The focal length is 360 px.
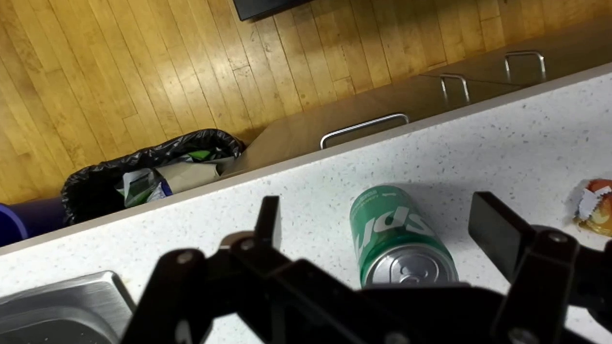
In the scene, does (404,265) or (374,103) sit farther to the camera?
(374,103)

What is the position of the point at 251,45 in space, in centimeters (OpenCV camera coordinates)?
(-17.1, -39.5, 111.1)

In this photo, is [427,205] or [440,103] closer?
[427,205]

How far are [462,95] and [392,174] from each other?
0.321 m

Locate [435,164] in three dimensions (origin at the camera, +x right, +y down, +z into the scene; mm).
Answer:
(106, -6, 292)

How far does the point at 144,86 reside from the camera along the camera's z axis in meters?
1.175

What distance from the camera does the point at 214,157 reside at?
2.414ft

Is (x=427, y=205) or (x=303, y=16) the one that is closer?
(x=427, y=205)

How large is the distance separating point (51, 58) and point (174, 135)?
45.3 centimetres

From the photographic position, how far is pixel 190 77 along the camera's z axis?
1.155 metres

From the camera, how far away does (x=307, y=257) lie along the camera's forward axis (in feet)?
1.040

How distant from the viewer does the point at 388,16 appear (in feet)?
3.440

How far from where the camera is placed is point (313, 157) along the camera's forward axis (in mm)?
308

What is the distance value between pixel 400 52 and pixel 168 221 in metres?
0.951

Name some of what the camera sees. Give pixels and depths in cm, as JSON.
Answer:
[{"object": "can", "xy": [383, 223], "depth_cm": 23.3}]

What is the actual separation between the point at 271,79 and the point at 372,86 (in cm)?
31.7

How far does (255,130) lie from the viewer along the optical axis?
46.69 inches

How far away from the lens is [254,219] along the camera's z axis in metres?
0.309
